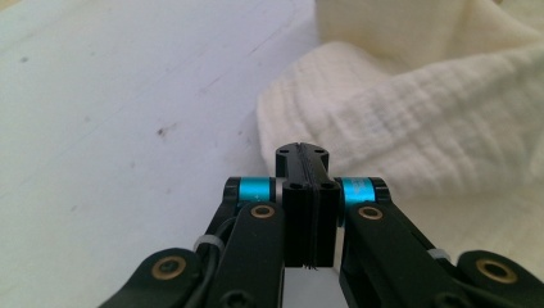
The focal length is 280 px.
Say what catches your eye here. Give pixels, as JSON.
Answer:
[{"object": "fabric", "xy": [411, 121]}]

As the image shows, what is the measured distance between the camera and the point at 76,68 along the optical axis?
0.222 metres

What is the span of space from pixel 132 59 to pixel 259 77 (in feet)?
0.351

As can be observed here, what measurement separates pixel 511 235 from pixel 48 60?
339mm

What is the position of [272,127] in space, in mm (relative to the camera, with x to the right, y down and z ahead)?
(0, -16, 165)

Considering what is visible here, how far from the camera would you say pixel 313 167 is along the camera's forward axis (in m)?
0.090

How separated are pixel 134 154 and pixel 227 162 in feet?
0.200

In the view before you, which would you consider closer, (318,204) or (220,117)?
(318,204)

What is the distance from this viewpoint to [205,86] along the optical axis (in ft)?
0.662

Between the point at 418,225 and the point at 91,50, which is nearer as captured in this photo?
the point at 418,225

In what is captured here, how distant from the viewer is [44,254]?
0.146m

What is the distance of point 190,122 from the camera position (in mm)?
185

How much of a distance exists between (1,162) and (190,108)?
0.125 metres

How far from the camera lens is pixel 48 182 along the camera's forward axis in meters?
0.169

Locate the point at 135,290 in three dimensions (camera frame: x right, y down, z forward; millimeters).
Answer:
(-25, 25, 50)

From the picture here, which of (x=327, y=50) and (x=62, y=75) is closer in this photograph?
(x=327, y=50)

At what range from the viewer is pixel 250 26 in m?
0.235

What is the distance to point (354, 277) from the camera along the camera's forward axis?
7.1 centimetres
